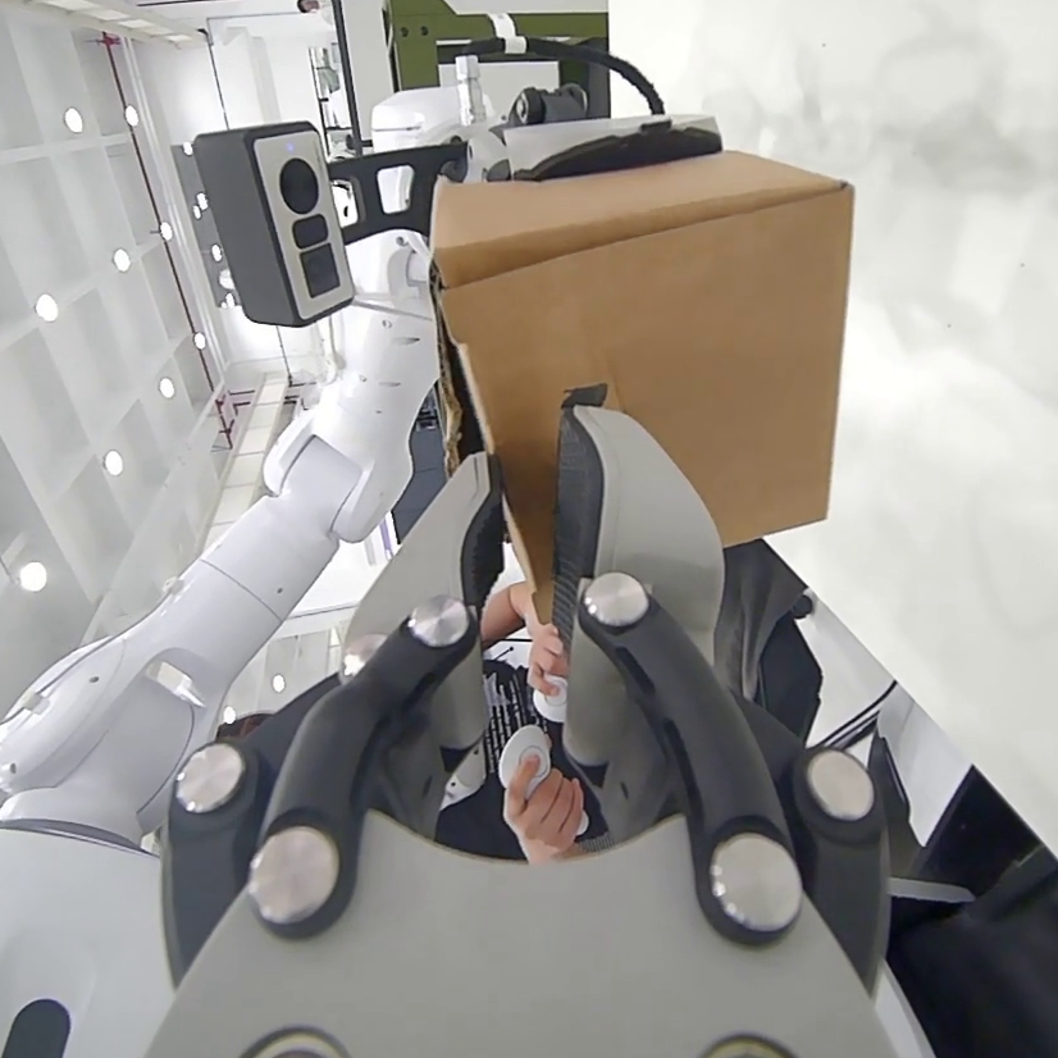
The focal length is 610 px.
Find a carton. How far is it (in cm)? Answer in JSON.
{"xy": [673, 341], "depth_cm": 13.4}
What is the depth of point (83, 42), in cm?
553.4
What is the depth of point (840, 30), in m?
0.27
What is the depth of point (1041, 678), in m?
0.24
